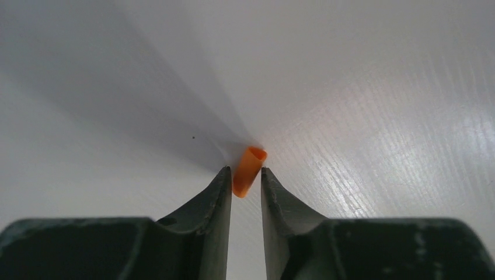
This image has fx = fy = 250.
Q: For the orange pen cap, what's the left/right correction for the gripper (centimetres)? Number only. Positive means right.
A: +0.2
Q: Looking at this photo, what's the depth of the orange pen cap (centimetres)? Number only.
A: 14.3
